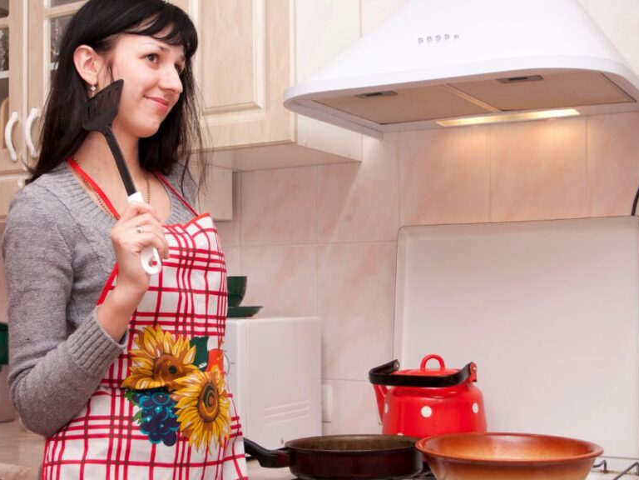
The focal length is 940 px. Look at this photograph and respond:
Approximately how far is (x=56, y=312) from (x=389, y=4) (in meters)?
1.10

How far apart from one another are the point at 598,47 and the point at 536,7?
13cm

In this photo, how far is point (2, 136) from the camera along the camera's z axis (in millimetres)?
2073

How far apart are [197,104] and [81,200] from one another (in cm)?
58

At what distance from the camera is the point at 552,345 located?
5.81 feet

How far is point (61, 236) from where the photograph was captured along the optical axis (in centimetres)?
120

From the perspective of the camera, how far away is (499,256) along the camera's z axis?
1835 mm

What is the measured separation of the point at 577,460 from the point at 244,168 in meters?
1.14

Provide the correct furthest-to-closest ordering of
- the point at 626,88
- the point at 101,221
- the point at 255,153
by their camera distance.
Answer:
the point at 255,153 > the point at 626,88 > the point at 101,221

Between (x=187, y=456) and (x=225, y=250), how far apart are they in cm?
99

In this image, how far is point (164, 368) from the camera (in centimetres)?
124

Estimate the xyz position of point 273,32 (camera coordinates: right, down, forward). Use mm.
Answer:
(-87, -392, 1768)

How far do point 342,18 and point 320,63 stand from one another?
0.13 metres

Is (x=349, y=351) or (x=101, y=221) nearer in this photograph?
(x=101, y=221)

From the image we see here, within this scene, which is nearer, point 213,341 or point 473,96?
point 213,341

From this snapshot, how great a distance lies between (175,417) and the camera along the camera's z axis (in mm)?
1232

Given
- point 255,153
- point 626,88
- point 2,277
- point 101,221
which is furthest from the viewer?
point 2,277

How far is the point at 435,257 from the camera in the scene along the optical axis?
190 cm

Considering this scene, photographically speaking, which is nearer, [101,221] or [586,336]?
[101,221]

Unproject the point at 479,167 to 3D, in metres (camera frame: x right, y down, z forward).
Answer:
(0.32, -0.15, 1.90)

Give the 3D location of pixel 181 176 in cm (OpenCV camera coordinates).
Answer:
(-22, -10, 146)

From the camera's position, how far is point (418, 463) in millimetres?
1460

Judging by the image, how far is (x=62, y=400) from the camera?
3.82 feet
